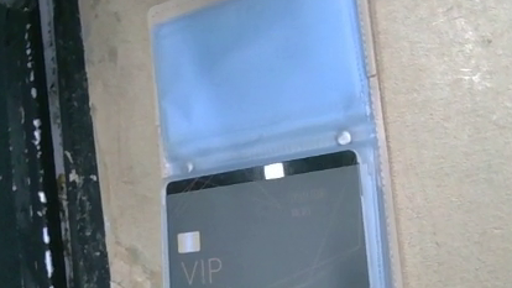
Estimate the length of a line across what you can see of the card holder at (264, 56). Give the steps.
True size ≈ 9.8 cm
Edges: (164, 162), (383, 137)
Size in the image = √((383 - 164)² + (162 - 137)²) = 220 px
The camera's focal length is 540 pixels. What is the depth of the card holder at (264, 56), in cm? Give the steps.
Depth = focal length × true size / size in the image = 540 × 9.8 / 220 = 24.1 cm
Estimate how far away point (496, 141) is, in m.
0.193
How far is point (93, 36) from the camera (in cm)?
28.0
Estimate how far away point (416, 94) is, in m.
0.206
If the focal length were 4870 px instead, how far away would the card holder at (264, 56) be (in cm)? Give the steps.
Depth = focal length × true size / size in the image = 4870 × 9.8 / 220 = 216.9 cm
